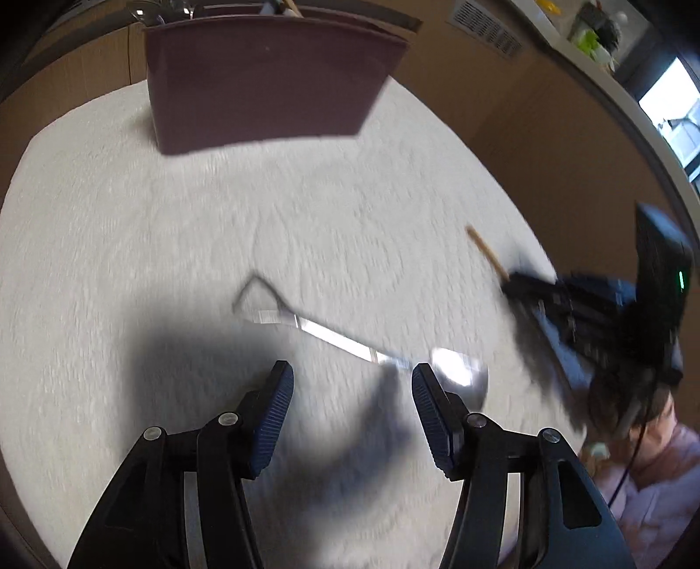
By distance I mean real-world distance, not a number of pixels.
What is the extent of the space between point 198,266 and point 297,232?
0.06m

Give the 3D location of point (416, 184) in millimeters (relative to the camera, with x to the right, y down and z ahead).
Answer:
(57, -97, 215)

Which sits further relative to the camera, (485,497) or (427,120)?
(427,120)

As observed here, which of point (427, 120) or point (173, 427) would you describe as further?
point (427, 120)

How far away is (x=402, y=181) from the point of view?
21.0 centimetres

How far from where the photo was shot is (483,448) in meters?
0.06

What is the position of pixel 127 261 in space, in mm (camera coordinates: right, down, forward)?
(-127, -19, 113)

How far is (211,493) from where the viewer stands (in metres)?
0.04

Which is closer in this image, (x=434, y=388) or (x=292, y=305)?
(x=434, y=388)

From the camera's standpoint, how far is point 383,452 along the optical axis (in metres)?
0.12

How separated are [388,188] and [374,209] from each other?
0.03 metres

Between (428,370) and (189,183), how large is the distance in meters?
0.18

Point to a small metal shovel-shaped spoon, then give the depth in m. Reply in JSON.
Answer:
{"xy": [332, 335], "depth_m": 0.139}

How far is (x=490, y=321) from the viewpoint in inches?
7.14

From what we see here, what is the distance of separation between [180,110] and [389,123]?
0.21m

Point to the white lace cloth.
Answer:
(131, 228)

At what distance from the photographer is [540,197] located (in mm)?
579

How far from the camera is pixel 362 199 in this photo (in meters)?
0.19

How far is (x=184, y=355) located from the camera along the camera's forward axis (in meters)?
0.11
